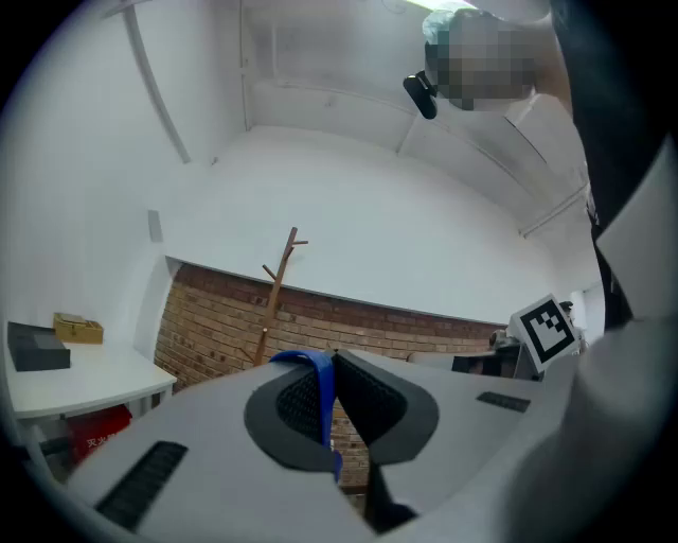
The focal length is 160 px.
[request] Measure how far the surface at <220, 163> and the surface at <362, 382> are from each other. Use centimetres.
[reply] 180.8 centimetres
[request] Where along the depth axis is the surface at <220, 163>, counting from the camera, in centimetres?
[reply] 110.0 centimetres
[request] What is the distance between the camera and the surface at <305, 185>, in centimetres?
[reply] 113.3 centimetres
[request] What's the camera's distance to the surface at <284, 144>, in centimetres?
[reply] 129.3 centimetres
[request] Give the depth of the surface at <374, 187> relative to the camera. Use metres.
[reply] 1.239 metres
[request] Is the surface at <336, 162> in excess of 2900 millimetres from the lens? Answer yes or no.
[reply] no
